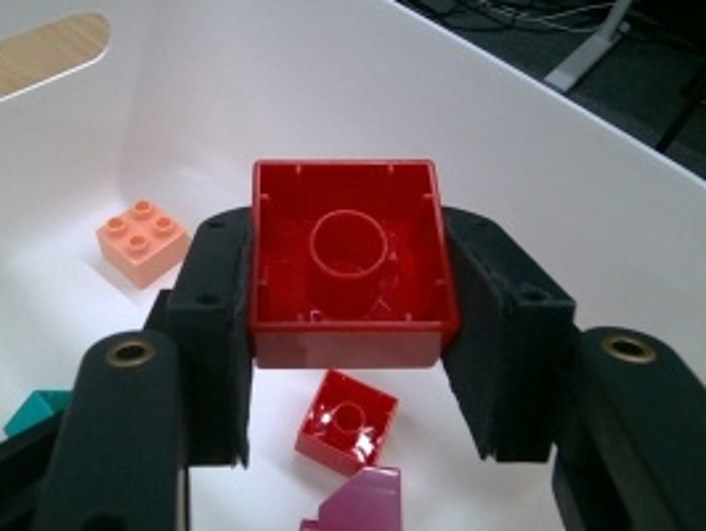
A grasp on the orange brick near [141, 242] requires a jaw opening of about 1.5 inches.
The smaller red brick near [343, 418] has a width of 1.3 inches.
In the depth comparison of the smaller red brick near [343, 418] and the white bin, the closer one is the white bin.
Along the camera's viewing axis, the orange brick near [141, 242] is 10.8 inches out.
